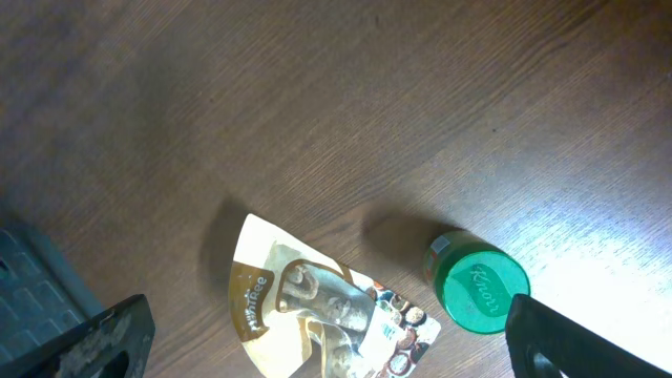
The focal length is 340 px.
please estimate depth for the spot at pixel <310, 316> 31.0 centimeters.
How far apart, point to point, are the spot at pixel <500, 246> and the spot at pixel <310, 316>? 19.6 centimeters.
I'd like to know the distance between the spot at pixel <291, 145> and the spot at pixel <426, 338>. 23.1 centimeters.
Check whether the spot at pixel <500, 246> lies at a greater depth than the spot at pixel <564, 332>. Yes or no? Yes.
